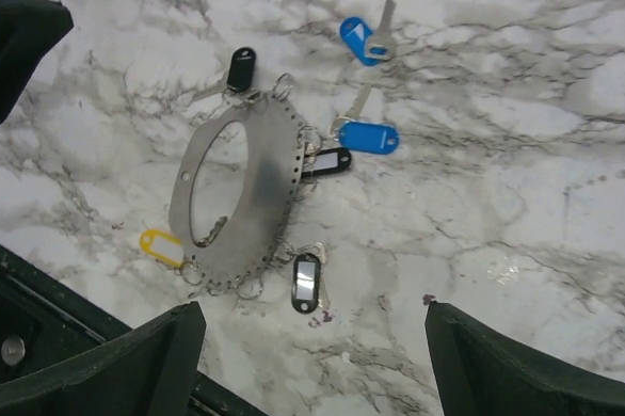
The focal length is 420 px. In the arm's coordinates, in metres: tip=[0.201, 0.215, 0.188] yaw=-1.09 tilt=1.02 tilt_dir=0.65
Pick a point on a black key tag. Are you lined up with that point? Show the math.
Black key tag: pixel (307, 266)
Going straight down, the gripper lands at: (386, 311)
Error right in the image ~ -0.061 m
Error up in the image ~ 0.037 m
Image right, in the arm's axes = (cos(yaw), sin(yaw)) = (cos(-1.09), sin(-1.09)) = (0.462, -0.887)
Image up, in the arm's axes = (-sin(yaw), cos(yaw)) = (0.887, 0.462)
Move = error right * image right + error up * image up = -0.061 * (0.462, -0.887) + 0.037 * (0.887, 0.462) = (0.005, 0.071) m
Goal = tip + move = (0.201, 0.215) + (0.005, 0.071) = (0.206, 0.286) m
Length of the move = sqrt(0.005**2 + 0.071**2) = 0.071 m
Lined up (within 0.02 m)? 0.071 >= 0.02, so no
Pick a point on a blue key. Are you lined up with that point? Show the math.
Blue key: pixel (366, 138)
Going straight down, the gripper lands at: (386, 311)
Error right in the image ~ -0.009 m
Error up in the image ~ 0.136 m
Image right, in the arm's axes = (cos(yaw), sin(yaw)) = (cos(-1.09), sin(-1.09)) = (0.462, -0.887)
Image up, in the arm's axes = (-sin(yaw), cos(yaw)) = (0.887, 0.462)
Move = error right * image right + error up * image up = -0.009 * (0.462, -0.887) + 0.136 * (0.887, 0.462) = (0.116, 0.071) m
Goal = tip + move = (0.201, 0.215) + (0.116, 0.071) = (0.317, 0.286) m
Length of the move = sqrt(0.116**2 + 0.071**2) = 0.136 m
Lined up (within 0.02 m)? 0.136 >= 0.02, so no
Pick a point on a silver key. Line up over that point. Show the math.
Silver key: pixel (379, 42)
Going straight down, the gripper lands at: (386, 311)
Error right in the image ~ 0.005 m
Error up in the image ~ 0.214 m
Image right, in the arm's axes = (cos(yaw), sin(yaw)) = (cos(-1.09), sin(-1.09)) = (0.462, -0.887)
Image up, in the arm's axes = (-sin(yaw), cos(yaw)) = (0.887, 0.462)
Move = error right * image right + error up * image up = 0.005 * (0.462, -0.887) + 0.214 * (0.887, 0.462) = (0.192, 0.094) m
Goal = tip + move = (0.201, 0.215) + (0.192, 0.094) = (0.393, 0.309) m
Length of the move = sqrt(0.192**2 + 0.094**2) = 0.214 m
Already lined up (within 0.02 m)? 0.214 >= 0.02, so no
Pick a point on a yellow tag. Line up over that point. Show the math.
Yellow tag: pixel (160, 244)
Going straight down, the gripper lands at: (386, 311)
Error right in the image ~ -0.202 m
Error up in the image ~ 0.063 m
Image right, in the arm's axes = (cos(yaw), sin(yaw)) = (cos(-1.09), sin(-1.09)) = (0.462, -0.887)
Image up, in the arm's axes = (-sin(yaw), cos(yaw)) = (0.887, 0.462)
Move = error right * image right + error up * image up = -0.202 * (0.462, -0.887) + 0.063 * (0.887, 0.462) = (-0.037, 0.208) m
Goal = tip + move = (0.201, 0.215) + (-0.037, 0.208) = (0.164, 0.423) m
Length of the move = sqrt((-0.037)**2 + 0.208**2) = 0.211 m
Already lined up (within 0.02 m)? 0.211 >= 0.02, so no
